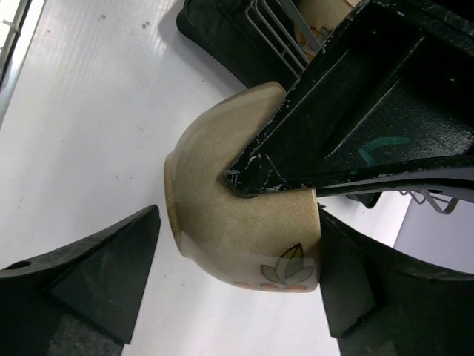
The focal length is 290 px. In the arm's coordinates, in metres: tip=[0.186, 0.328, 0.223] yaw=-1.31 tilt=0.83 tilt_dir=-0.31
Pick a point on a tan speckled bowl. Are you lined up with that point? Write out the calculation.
Tan speckled bowl: at (257, 244)
Spot straight below the gripper: (232, 212)
Offset right in the image ≈ -0.005 m, after correcting for the viewing angle (in raw pixels, the point is right of the landing spot)
Offset up in the image ≈ -0.004 m
Image right, in the arm's axes = (cos(yaw), sin(yaw)) = (cos(-1.31), sin(-1.31)) = (0.258, -0.966)
Image up, in the arm's axes = (-sin(yaw), cos(yaw)) = (0.966, 0.258)
Move = offset right · image right + offset up · image up = -0.005 · (0.258, -0.966) + (-0.004) · (0.966, 0.258) = (-0.005, 0.004) m
New position = tip + move = (0.186, 0.328) + (-0.005, 0.004) = (0.181, 0.332) m
Distance to move = √((-0.005)² + 0.004²) = 0.006 m
Lined up (within 0.02 m)? 0.006 < 0.02, so yes
